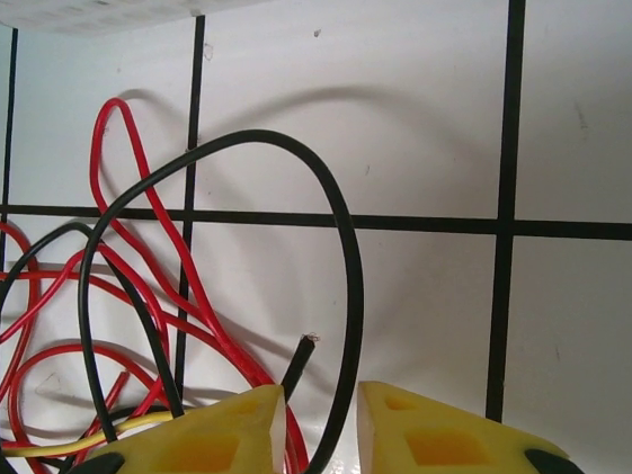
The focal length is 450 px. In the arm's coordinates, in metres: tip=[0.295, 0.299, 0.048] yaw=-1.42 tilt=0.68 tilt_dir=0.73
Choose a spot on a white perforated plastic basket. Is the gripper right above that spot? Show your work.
White perforated plastic basket: at (90, 1)
Going straight down, the gripper lands at: (370, 374)
Error right in the picture ≈ -0.071 m
Error up in the picture ≈ 0.111 m
Picture right, in the arm's axes = (cos(yaw), sin(yaw)) = (cos(-1.42), sin(-1.42)) = (0.150, -0.989)
Picture up, in the arm's axes = (-sin(yaw), cos(yaw)) = (0.989, 0.150)
Move = error right * picture right + error up * picture up = -0.071 * (0.150, -0.989) + 0.111 * (0.989, 0.150) = (0.099, 0.087) m
Goal = tip + move = (0.295, 0.299) + (0.099, 0.087) = (0.394, 0.386) m
Length of the move = sqrt(0.099^2 + 0.087^2) = 0.132 m
Lined up (within 0.02 m)? 0.132 >= 0.02, so no
